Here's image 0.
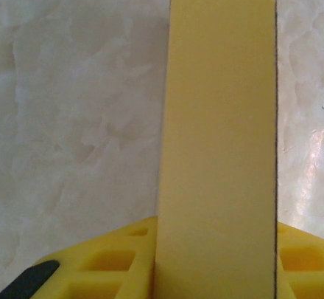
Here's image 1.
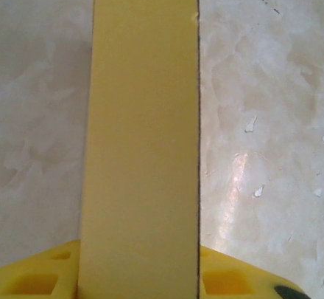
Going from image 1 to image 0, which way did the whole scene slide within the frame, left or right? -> right
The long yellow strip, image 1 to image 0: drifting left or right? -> right
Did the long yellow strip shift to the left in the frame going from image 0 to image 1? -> yes
